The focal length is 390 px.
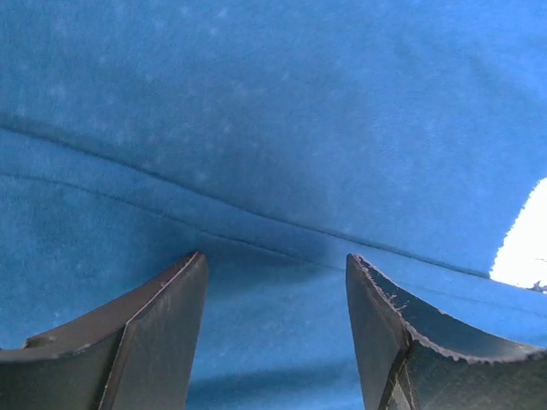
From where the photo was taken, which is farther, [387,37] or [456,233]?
[456,233]

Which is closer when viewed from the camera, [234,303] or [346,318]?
[234,303]

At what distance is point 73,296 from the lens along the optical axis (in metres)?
0.148

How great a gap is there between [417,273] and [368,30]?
0.388ft

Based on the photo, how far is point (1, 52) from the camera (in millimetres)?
117

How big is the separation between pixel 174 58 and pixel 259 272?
0.088 m

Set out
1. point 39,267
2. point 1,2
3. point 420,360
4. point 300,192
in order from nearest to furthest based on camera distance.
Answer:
point 420,360, point 1,2, point 39,267, point 300,192

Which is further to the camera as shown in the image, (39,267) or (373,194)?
(373,194)

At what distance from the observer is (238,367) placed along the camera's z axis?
0.605ft

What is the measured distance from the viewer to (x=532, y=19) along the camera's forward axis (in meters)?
0.161

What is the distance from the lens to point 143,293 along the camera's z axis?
0.341 ft

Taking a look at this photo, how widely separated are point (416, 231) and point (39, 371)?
0.167 m

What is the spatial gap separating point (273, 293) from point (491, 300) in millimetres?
134

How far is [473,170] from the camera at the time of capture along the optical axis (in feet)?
0.599

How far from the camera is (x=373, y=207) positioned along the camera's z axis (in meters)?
0.175

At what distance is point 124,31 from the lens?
0.408 ft

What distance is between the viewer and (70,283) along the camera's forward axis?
0.477ft

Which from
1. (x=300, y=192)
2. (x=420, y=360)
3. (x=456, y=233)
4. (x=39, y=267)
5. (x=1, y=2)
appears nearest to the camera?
(x=420, y=360)

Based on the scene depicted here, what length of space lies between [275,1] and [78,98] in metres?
0.072

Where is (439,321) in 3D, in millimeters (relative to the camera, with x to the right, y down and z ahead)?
(36, 25, 82)

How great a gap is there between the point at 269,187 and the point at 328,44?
5.8 cm

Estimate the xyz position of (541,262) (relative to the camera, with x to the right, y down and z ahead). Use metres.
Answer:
(0.155, 0.033, 0.217)

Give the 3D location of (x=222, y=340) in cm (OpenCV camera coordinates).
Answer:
(-2.3, 6.0, 17.6)
